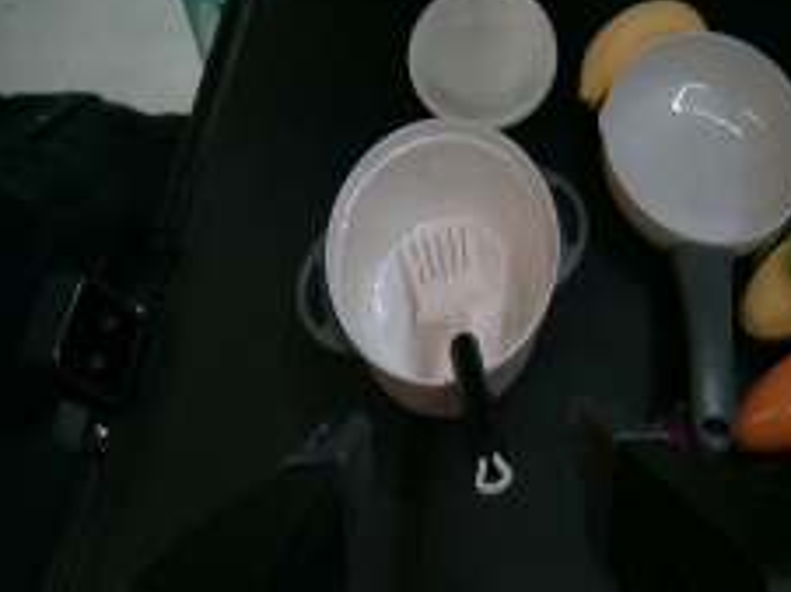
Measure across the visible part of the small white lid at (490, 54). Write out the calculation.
Actual span ~ 10.4 cm
Opposite edges: (407, 54), (554, 54)
Apparent span = 554 - 407 = 147 px
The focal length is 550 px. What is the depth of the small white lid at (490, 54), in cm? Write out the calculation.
Distance from the camera = focal length * actual span / apparent span = 550 * 10.4 / 147 = 38.9 cm
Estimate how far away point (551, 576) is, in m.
0.280
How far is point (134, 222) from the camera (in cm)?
35.3
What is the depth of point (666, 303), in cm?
32.6
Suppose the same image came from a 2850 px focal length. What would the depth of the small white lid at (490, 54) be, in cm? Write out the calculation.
Distance from the camera = focal length * actual span / apparent span = 2850 * 10.4 / 147 = 201.6 cm
